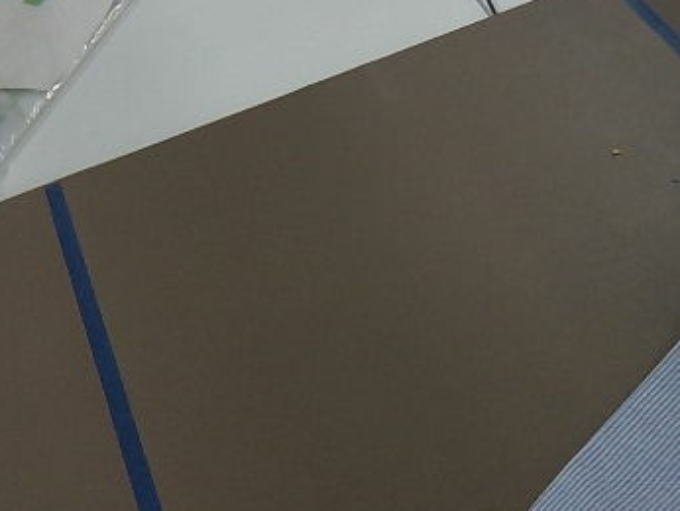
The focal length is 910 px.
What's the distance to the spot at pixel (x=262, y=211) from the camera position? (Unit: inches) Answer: 21.4 inches.
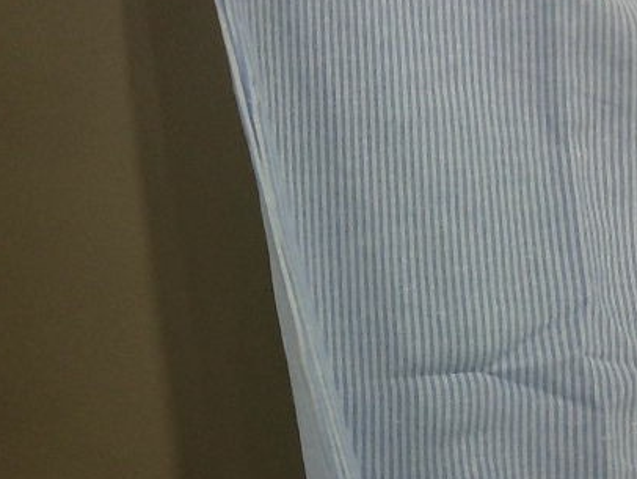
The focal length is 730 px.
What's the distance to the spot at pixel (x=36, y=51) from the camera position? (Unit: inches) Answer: 8.4 inches.
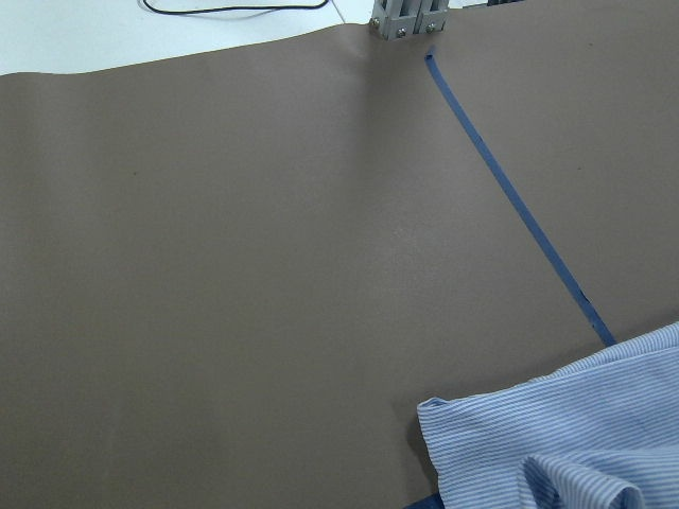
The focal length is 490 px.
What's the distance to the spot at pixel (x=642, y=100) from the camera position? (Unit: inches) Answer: 18.7 inches.
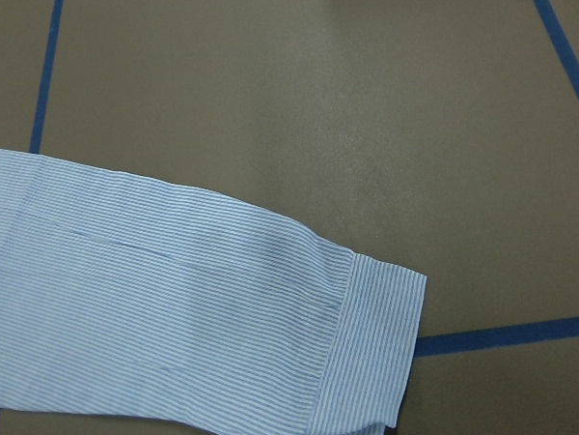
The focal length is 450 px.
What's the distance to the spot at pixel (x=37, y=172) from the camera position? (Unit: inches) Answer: 13.5 inches.
